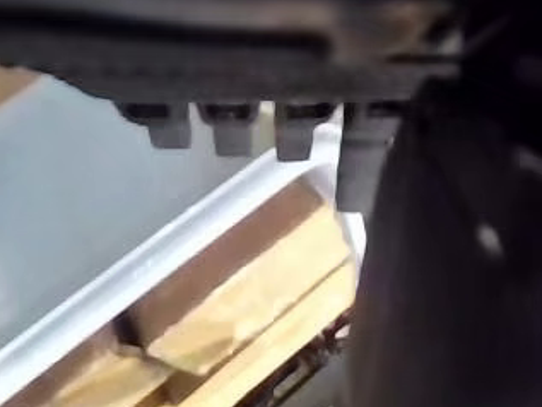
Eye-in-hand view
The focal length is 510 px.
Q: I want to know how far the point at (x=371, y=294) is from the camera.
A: 2.7 in.
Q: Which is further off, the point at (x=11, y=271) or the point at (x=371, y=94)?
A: The point at (x=11, y=271).
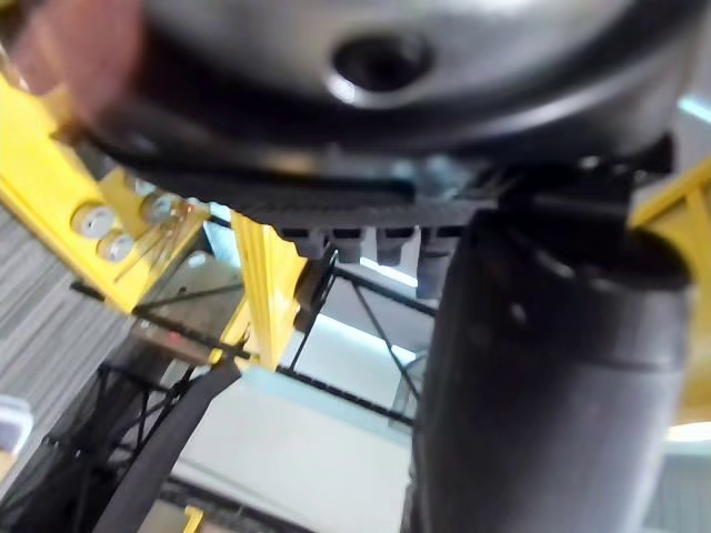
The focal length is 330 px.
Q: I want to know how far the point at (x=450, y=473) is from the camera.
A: 2.4 in.
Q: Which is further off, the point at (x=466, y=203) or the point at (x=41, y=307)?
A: The point at (x=41, y=307).
